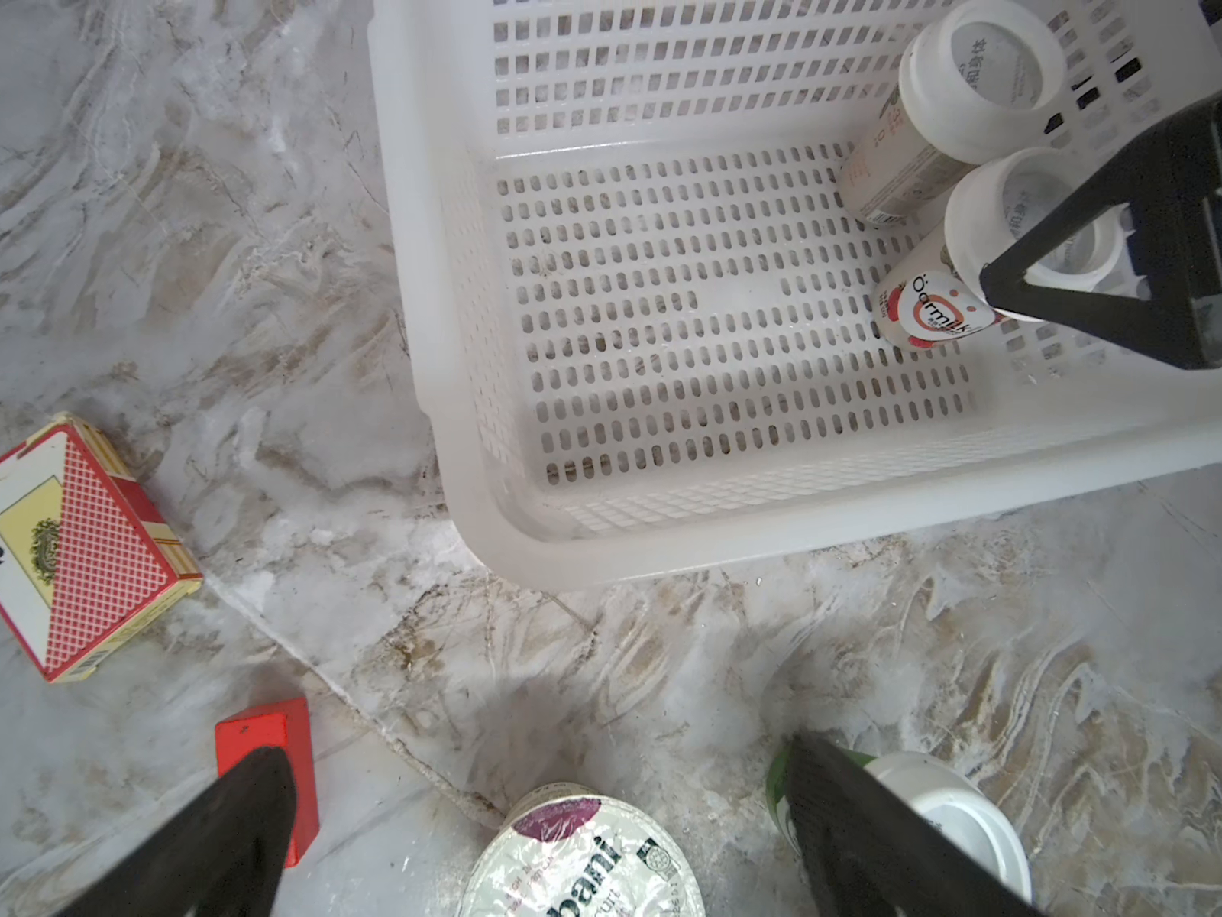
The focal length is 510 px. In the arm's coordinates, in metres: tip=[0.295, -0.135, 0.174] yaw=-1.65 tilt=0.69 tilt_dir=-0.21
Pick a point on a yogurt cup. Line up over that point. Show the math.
Yogurt cup: pixel (577, 857)
Where the gripper would land: (507, 658)
Error right in the image ≈ 0.025 m
Error up in the image ≈ -0.061 m
Image right, in the arm's axes = (cos(yaw), sin(yaw)) = (cos(-1.65), sin(-1.65)) = (-0.079, -0.997)
Image up, in the arm's axes = (-sin(yaw), cos(yaw)) = (0.997, -0.079)
Move = error right × image right + error up × image up = 0.025 × (-0.079, -0.997) + (-0.061) × (0.997, -0.079) = (-0.063, -0.020) m
Goal = tip + move = (0.295, -0.135) + (-0.063, -0.020) = (0.232, -0.155) m
Distance to move = √((-0.063)² + (-0.020)²) = 0.066 m
Already lined up (within 0.02 m)? 0.066 ≥ 0.02, so no
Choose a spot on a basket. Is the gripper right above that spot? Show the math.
Basket: pixel (679, 412)
Where the gripper would land: (507, 658)
Error right in the image ≈ 0.089 m
Error up in the image ≈ 0.116 m
Image right, in the arm's axes = (cos(yaw), sin(yaw)) = (cos(-1.65), sin(-1.65)) = (-0.079, -0.997)
Image up, in the arm's axes = (-sin(yaw), cos(yaw)) = (0.997, -0.079)
Move = error right × image right + error up × image up = 0.089 × (-0.079, -0.997) + 0.116 × (0.997, -0.079) = (0.109, -0.098) m
Goal = tip + move = (0.295, -0.135) + (0.109, -0.098) = (0.404, -0.233) m
Distance to move = √(0.109² + (-0.098)²) = 0.147 m
Lined up (within 0.02 m)? 0.147 ≥ 0.02, so no
